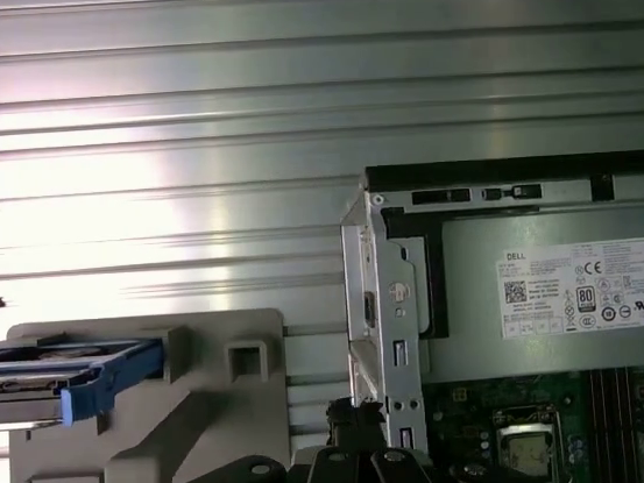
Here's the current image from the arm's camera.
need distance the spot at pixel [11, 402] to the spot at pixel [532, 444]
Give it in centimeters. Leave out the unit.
34.5

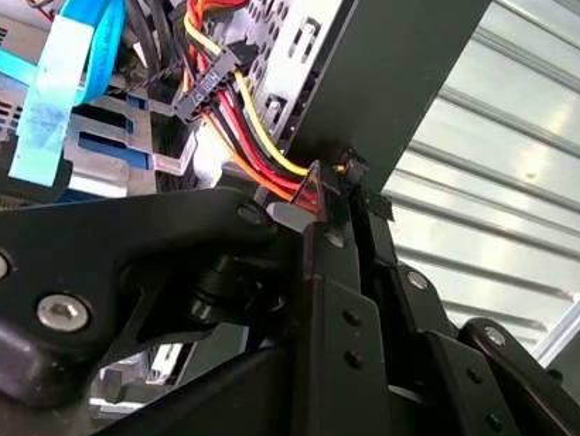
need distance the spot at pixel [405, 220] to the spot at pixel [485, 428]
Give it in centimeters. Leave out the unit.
33.5

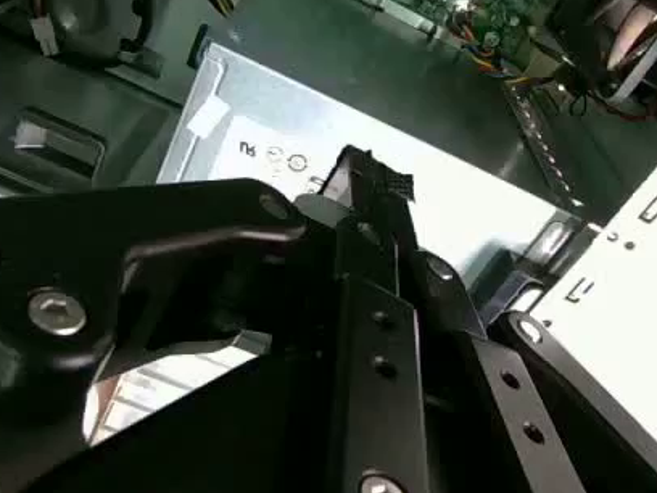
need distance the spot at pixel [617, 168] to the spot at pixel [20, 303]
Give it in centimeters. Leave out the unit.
22.3

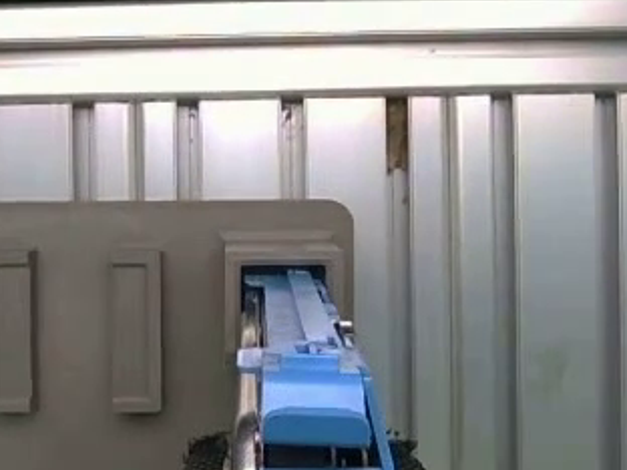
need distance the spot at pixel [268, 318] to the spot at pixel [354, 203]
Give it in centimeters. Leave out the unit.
11.9

